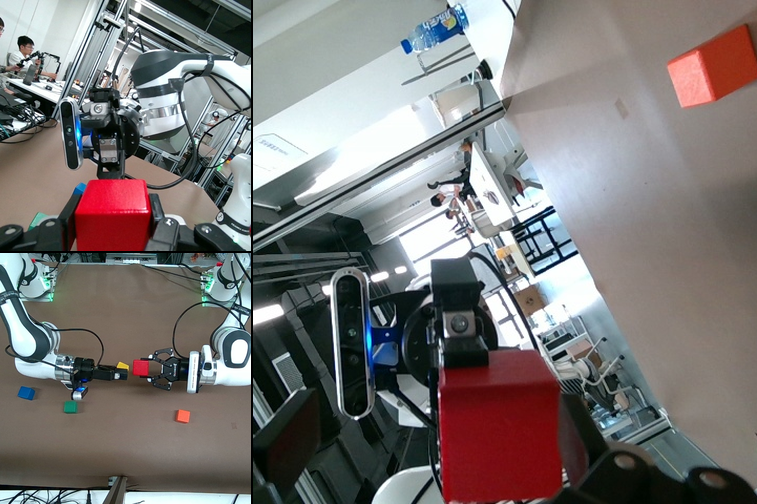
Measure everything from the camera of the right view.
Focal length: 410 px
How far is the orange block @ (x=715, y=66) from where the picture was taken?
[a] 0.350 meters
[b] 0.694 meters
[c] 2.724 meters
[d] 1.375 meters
a
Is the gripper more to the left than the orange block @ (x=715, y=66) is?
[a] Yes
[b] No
a
